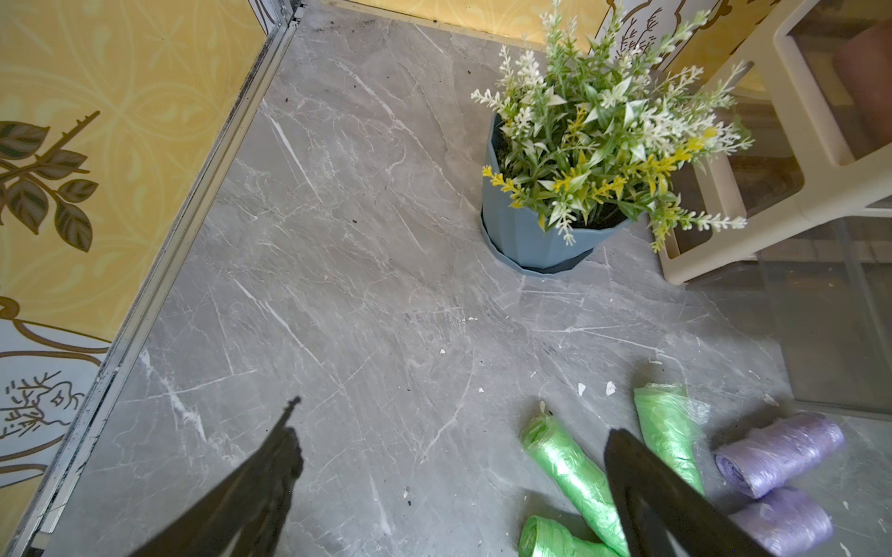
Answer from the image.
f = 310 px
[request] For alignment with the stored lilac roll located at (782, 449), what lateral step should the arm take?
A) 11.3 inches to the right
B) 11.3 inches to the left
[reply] A) 11.3 inches to the right
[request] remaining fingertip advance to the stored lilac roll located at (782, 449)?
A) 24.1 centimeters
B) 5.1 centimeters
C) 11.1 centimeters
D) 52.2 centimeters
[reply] C) 11.1 centimeters
